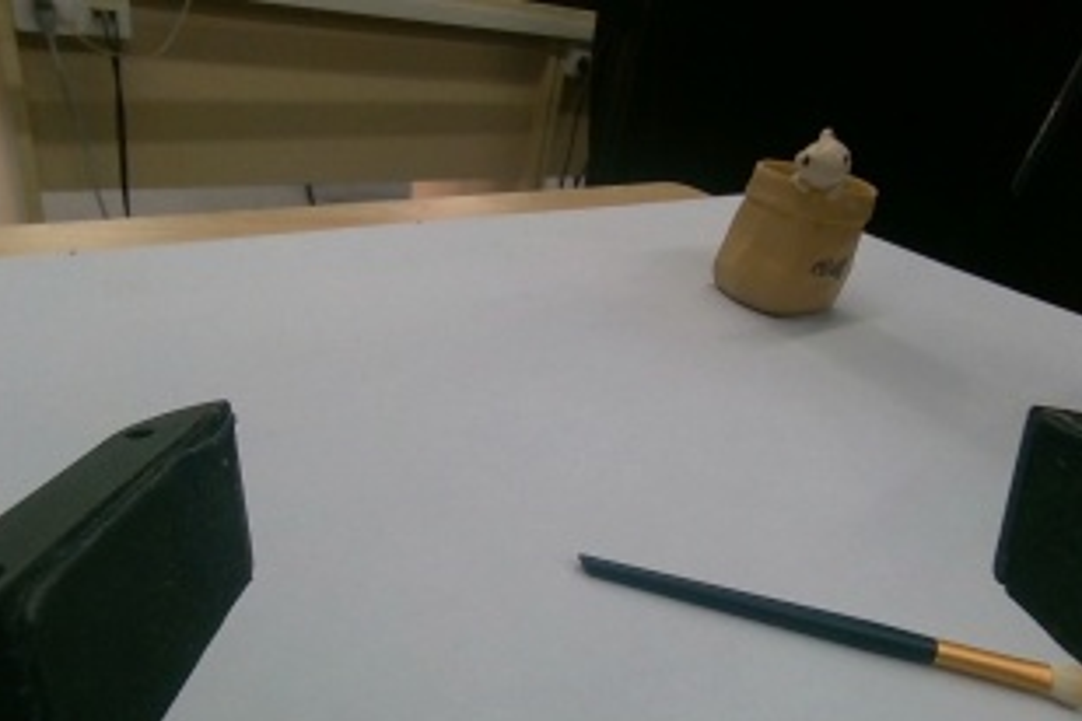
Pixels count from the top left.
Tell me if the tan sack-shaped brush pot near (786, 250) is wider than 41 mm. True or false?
true
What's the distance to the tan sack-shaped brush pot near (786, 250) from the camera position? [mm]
438 mm
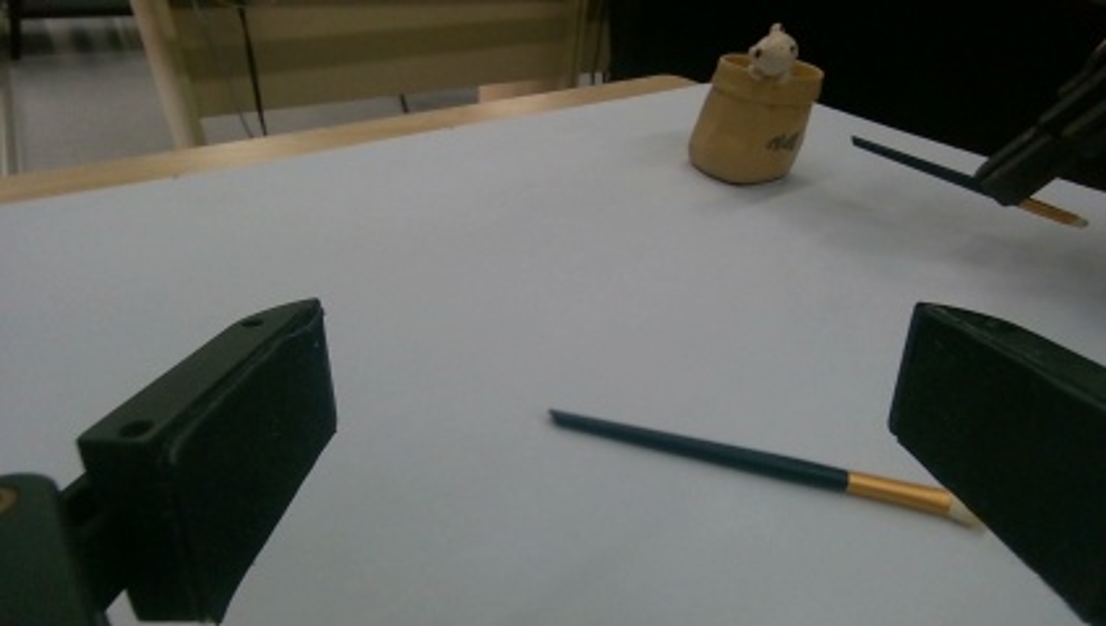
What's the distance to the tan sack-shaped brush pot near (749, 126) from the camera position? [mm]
393 mm
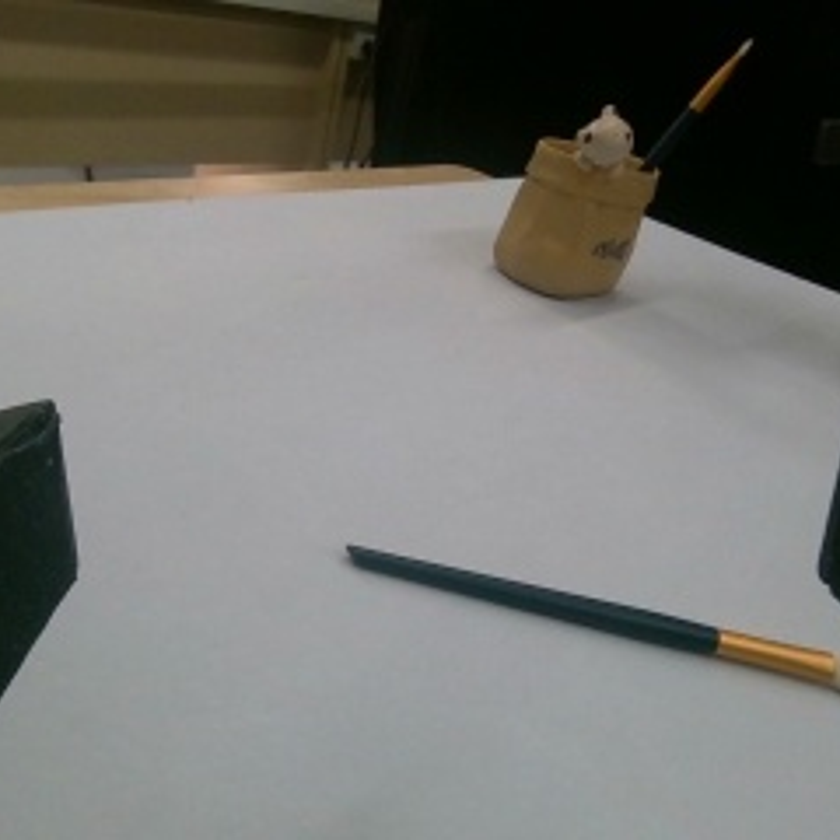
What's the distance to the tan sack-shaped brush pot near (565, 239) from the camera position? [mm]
431 mm
